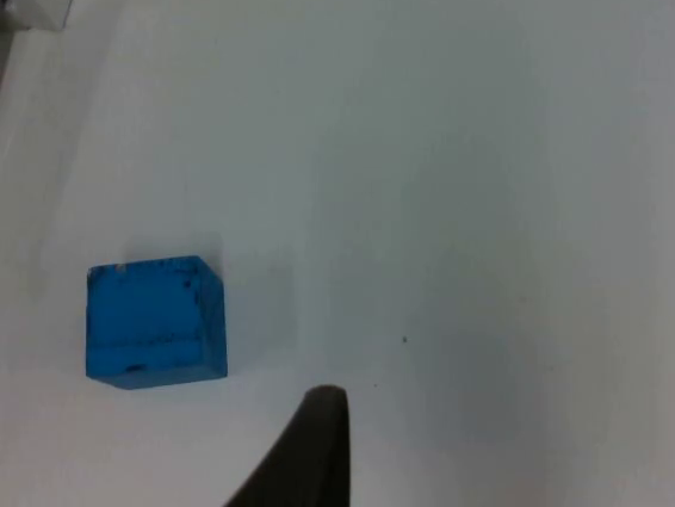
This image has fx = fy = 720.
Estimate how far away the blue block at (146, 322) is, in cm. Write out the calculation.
True span ≈ 6.2 cm
Opposite edges: (87, 326), (223, 319)
Apparent span = √((223 - 87)² + (326 - 319)²) = 136 px
Distance = focal length × true span / apparent span = 720 × 6.2 / 136 = 32.8 cm
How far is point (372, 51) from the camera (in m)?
0.421
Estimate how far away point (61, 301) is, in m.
0.372
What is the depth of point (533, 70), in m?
0.417
